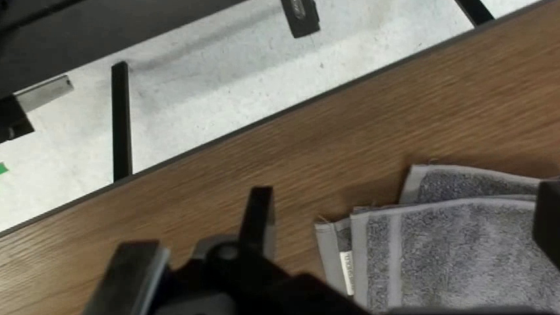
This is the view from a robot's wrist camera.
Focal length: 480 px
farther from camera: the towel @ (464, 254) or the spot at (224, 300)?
the towel @ (464, 254)

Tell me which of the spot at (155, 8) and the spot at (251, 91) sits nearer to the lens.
the spot at (155, 8)

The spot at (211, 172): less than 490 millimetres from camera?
yes

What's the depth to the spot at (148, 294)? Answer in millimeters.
~101 millimetres

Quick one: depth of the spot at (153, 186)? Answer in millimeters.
~378 millimetres

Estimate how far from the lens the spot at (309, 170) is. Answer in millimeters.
~373 millimetres

